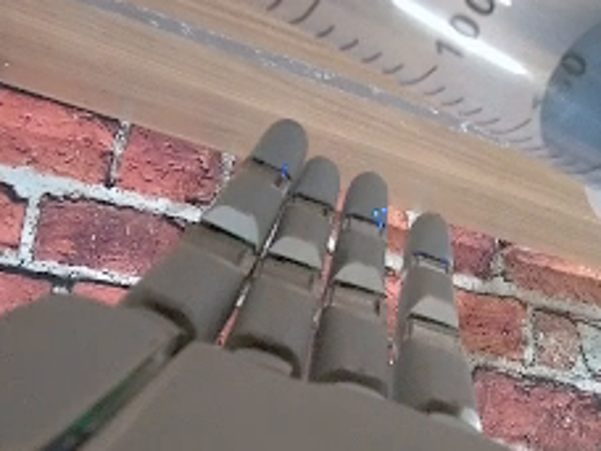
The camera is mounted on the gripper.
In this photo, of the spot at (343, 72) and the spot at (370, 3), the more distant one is the spot at (343, 72).
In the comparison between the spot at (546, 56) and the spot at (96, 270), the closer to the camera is the spot at (546, 56).
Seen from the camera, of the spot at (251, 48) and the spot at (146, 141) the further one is the spot at (146, 141).
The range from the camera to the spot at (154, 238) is 58.6 centimeters.
